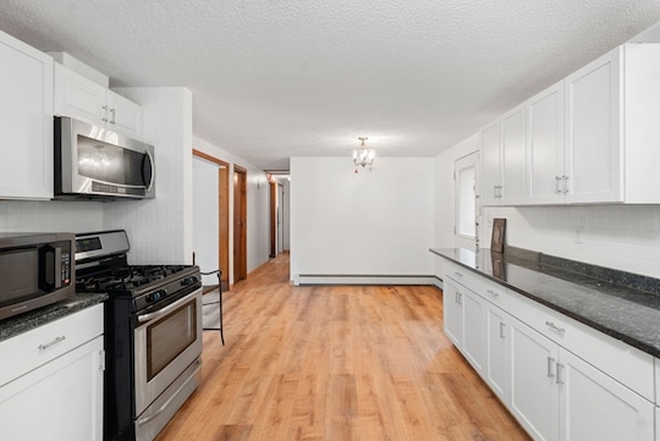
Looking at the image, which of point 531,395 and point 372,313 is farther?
point 372,313

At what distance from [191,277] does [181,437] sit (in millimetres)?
956

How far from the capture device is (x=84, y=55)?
7.30 ft

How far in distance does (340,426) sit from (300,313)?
242 centimetres

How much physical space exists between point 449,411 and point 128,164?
2.70 m

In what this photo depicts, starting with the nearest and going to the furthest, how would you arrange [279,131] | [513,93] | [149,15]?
1. [149,15]
2. [513,93]
3. [279,131]

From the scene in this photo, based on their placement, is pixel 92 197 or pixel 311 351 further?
pixel 311 351

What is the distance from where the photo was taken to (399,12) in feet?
5.55

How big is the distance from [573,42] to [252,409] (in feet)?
10.0

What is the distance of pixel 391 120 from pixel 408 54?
1.55m

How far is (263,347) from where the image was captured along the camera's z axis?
11.1ft

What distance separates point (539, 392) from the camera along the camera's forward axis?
5.74ft

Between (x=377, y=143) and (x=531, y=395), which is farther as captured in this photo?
(x=377, y=143)

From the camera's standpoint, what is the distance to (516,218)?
3308 mm

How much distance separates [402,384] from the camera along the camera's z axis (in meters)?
2.63

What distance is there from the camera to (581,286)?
78.1 inches

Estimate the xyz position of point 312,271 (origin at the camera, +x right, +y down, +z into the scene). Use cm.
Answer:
(-31, 91, 617)

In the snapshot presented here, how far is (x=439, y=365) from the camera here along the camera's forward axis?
9.55 ft

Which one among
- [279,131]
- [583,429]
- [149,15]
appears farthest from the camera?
[279,131]

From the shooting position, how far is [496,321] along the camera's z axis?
7.44 ft

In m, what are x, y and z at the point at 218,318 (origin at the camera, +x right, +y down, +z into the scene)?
(-1.35, 1.19, 4.27)

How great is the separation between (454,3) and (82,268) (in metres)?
2.67

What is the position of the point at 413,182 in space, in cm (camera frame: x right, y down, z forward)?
(151, -68, 614)
